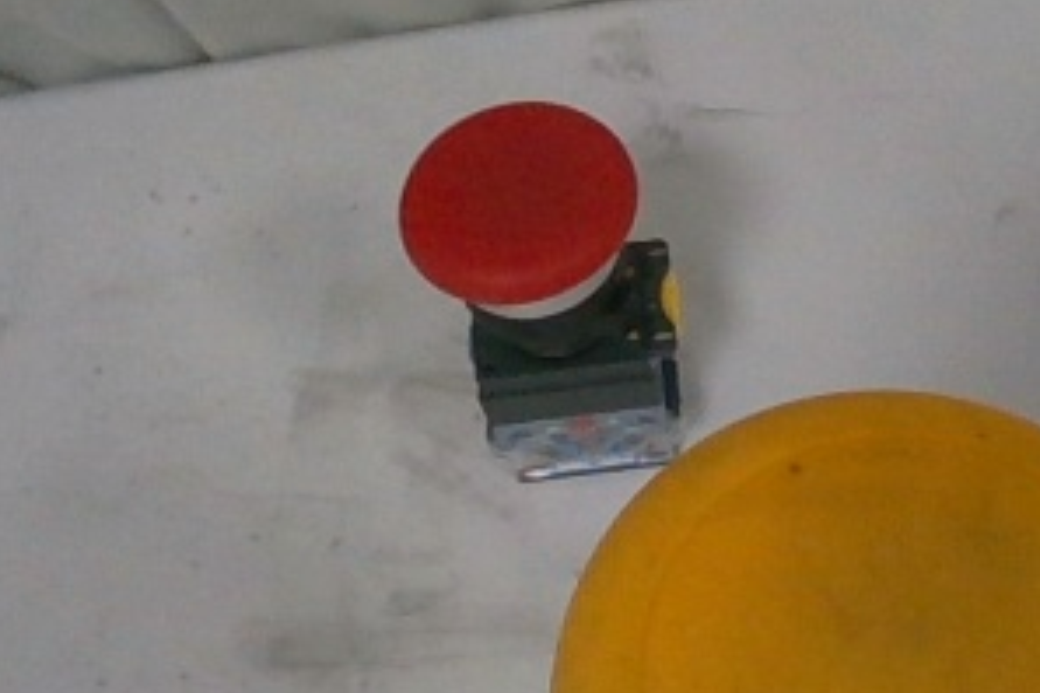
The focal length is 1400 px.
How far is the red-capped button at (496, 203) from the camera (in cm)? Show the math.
Actual size ≈ 3.6 cm
Edges: (400, 203), (635, 203)
Apparent size = 635 − 400 = 235 px
Depth = focal length × actual size ÷ apparent size = 1400 × 3.6 ÷ 235 = 21.4 cm
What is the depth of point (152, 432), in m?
0.29
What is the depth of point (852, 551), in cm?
7.3
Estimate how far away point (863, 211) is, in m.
0.29
